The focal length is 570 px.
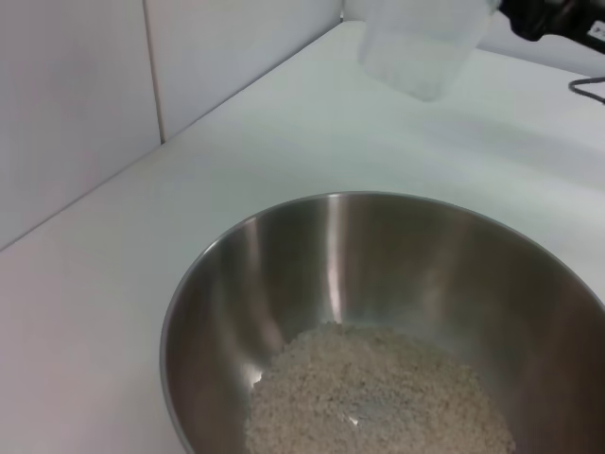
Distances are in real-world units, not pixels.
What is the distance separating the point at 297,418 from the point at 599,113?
0.49m

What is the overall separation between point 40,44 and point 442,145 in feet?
1.19

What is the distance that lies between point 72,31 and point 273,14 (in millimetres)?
282

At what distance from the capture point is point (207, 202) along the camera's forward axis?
0.48m

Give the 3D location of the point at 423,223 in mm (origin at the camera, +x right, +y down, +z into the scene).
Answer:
(80, -4, 365)

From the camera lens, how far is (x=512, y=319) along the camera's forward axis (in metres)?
0.34

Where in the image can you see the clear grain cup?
[421, 48]

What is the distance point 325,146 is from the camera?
557 millimetres

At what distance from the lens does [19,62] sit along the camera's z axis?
0.39 meters

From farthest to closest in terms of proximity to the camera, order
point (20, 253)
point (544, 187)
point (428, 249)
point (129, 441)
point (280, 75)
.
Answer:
point (280, 75)
point (544, 187)
point (20, 253)
point (428, 249)
point (129, 441)

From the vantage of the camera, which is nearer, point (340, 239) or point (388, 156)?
point (340, 239)

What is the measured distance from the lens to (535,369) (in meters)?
0.33

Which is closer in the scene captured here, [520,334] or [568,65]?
[520,334]

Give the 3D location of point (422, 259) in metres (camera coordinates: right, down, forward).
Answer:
(0.081, 0.019, 0.371)

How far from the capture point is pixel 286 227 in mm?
352

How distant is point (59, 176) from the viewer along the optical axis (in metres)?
0.46

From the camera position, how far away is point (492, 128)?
0.59 m

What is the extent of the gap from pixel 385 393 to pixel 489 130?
342mm
